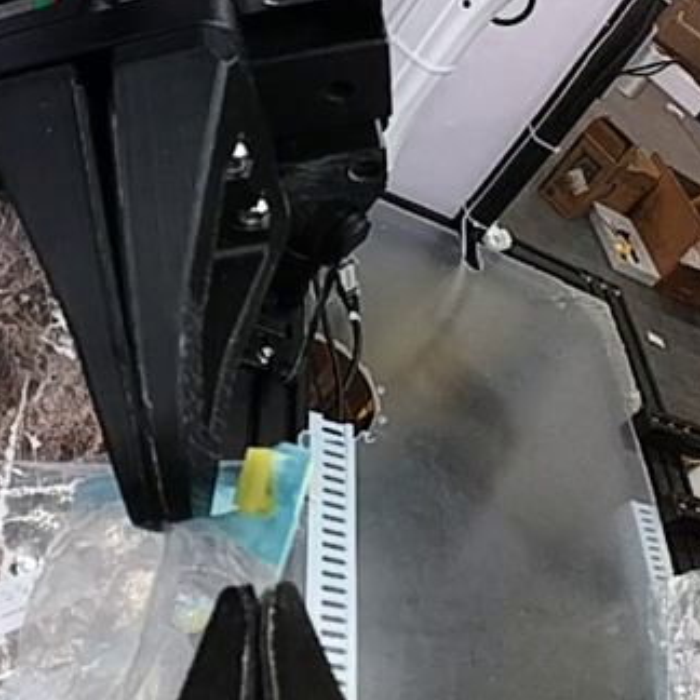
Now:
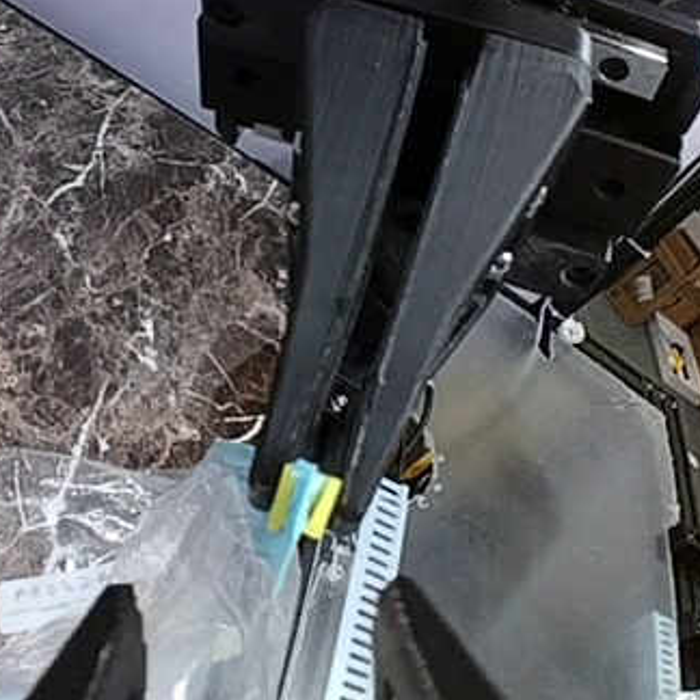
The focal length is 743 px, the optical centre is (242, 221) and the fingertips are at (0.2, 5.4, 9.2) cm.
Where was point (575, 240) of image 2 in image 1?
[343, 144]
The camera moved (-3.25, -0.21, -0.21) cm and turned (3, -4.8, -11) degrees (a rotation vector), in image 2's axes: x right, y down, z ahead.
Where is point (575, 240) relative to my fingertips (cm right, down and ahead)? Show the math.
Same point in image 1: (343, 144)
Lens distortion: too large to triangulate
Estimated depth ~ 14.2 cm
Right of the camera ~ 6.8 cm
Down from the camera ~ 0.4 cm
Offset = (right, down, depth) - fingertips = (6.8, 0.4, 14.2) - (0.2, 5.4, 9.2) = (6.6, -5.0, 5.0) cm
Would the fingertips close on that exact spot? no
